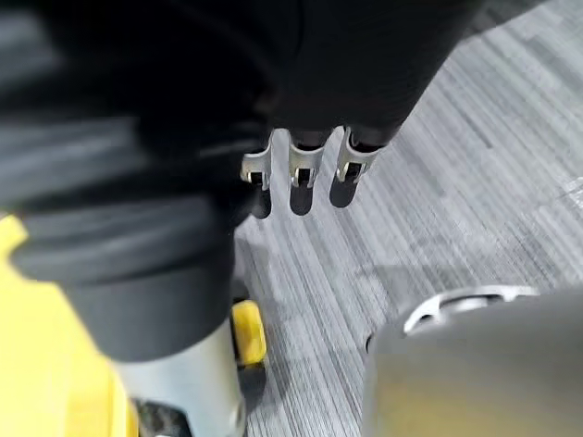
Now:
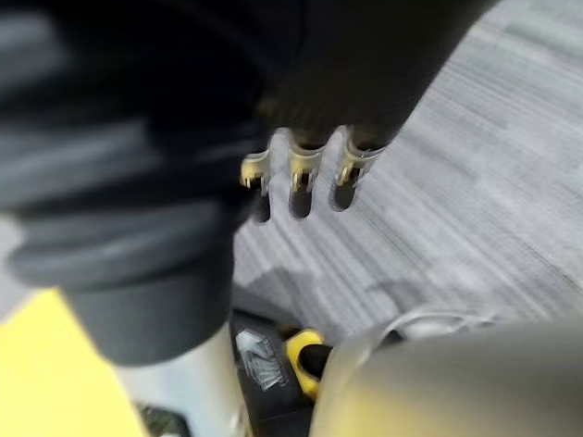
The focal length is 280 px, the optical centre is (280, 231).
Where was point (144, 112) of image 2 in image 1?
on the gripper
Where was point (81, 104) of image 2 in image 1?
on the gripper
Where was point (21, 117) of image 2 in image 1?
on the gripper
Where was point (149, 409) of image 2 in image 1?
on the gripper
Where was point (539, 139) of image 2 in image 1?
[528, 165]
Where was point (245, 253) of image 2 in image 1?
hidden
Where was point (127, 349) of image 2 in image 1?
on the gripper
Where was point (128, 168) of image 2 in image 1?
on the gripper
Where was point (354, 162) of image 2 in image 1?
on the gripper
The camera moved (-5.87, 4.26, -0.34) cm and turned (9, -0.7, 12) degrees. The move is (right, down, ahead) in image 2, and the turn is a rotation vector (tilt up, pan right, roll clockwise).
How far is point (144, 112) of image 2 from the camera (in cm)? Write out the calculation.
Match in image 1: it moves with the camera, so can't triangulate
Estimated depth: about 4.3 cm
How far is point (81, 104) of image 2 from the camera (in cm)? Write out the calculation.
Match in image 1: it moves with the camera, so can't triangulate
Estimated depth: about 4.0 cm
